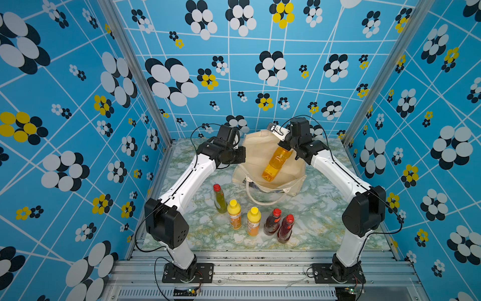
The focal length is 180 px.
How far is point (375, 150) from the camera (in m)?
0.996
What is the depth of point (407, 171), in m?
0.793
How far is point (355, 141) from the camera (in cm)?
116.5
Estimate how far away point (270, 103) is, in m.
1.059
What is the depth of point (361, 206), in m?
0.461
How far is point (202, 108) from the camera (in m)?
1.085
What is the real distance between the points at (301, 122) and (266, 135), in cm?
25.5
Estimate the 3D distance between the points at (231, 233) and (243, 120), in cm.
65.9
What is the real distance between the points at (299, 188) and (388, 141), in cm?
49.7
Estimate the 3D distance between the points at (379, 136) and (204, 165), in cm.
94.1
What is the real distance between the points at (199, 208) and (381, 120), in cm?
103.5
